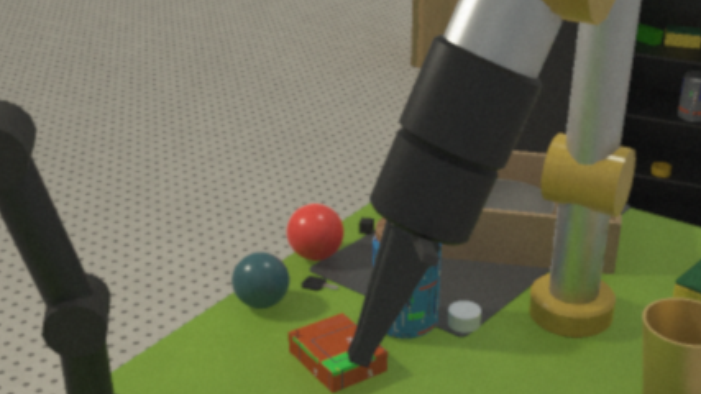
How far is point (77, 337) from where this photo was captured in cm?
87.8

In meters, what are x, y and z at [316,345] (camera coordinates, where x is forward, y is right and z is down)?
(1.055, -0.036, 0.160)

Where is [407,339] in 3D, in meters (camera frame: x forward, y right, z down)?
(1.111, 0.066, 0.163)

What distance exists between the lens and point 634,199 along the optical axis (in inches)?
103.03

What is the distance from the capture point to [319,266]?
49.40 inches

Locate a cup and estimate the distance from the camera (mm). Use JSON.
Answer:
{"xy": [678, 365], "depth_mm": 936}

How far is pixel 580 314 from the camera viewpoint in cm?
109.1

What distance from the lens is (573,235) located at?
42.13 inches

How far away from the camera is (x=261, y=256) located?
1.148m

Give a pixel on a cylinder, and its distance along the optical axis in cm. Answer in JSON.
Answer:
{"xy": [463, 316], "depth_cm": 111.2}

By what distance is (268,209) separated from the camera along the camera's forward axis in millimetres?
2914

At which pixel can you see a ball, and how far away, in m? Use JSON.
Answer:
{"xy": [316, 232], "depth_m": 1.225}

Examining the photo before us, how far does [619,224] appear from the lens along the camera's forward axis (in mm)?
1199
